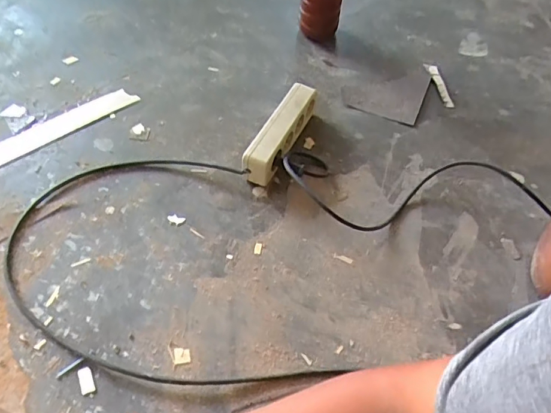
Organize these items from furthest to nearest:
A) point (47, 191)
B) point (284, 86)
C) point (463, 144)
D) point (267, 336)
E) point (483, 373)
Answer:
point (284, 86), point (463, 144), point (47, 191), point (267, 336), point (483, 373)

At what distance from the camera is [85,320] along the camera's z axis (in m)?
0.608

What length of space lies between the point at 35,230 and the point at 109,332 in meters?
0.207

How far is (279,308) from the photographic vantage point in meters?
0.631

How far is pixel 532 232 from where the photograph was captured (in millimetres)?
727

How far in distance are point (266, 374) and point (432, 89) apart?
65.3cm

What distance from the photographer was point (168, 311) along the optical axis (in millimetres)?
623

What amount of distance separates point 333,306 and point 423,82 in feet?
1.846

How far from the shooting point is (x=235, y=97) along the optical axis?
2.878ft

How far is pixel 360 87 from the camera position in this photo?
908mm

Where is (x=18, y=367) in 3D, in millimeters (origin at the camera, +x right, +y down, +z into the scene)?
(-313, 197, 572)

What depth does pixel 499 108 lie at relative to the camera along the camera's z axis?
0.923 meters

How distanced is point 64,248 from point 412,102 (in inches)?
25.83

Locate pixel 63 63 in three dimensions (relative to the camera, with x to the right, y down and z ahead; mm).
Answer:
(-419, -284, 928)

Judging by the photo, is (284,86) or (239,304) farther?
(284,86)

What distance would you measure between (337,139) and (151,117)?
0.334m

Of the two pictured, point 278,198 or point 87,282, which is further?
point 278,198

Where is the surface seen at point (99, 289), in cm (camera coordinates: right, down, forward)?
(-23.8, 11.2, 63.4)

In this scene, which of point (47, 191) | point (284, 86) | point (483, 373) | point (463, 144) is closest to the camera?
point (483, 373)

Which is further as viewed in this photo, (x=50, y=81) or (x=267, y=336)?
(x=50, y=81)

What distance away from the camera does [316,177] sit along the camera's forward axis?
749 millimetres

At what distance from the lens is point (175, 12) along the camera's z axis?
41.09 inches

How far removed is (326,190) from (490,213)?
0.263m
